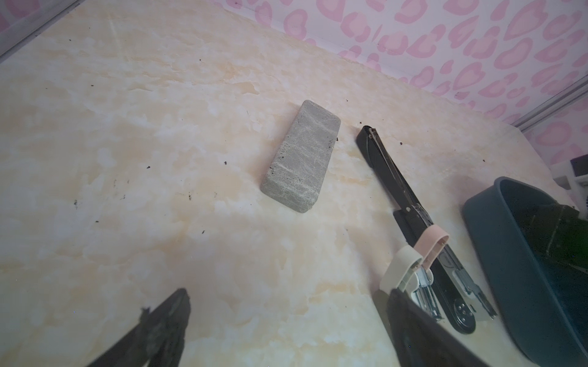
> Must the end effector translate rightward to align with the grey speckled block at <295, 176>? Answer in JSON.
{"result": true}
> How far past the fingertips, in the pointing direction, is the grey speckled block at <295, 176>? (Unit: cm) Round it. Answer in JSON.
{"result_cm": 15}
